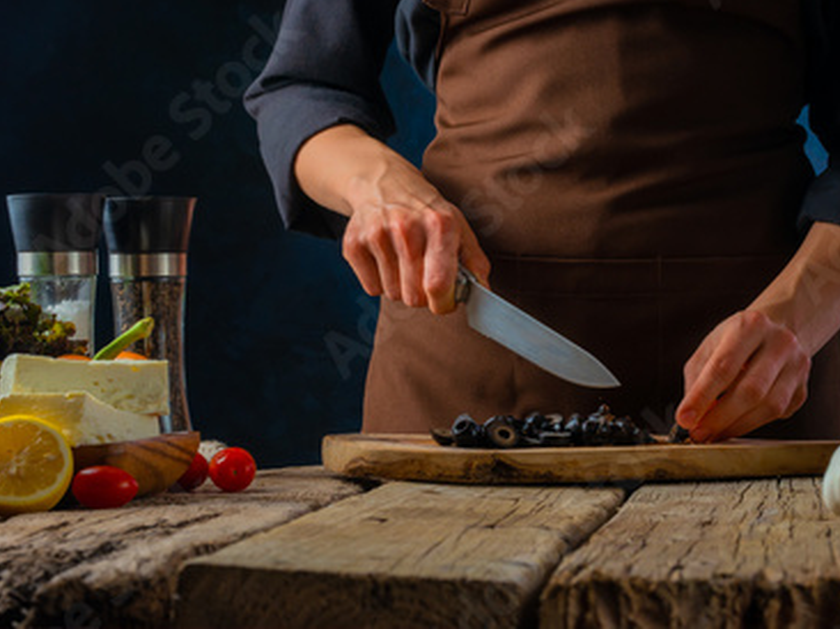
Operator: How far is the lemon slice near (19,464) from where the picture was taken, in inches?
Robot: Approximately 54.2 in.
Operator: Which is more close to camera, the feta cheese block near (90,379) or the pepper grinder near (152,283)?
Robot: The feta cheese block.
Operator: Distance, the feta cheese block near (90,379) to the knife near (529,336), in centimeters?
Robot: About 32.9 cm.
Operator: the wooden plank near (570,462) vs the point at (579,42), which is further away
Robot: That's the point at (579,42).
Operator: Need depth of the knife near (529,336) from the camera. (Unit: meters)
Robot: Looks like 1.582 m.
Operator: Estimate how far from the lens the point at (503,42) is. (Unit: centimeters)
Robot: 179.2 cm from the camera.
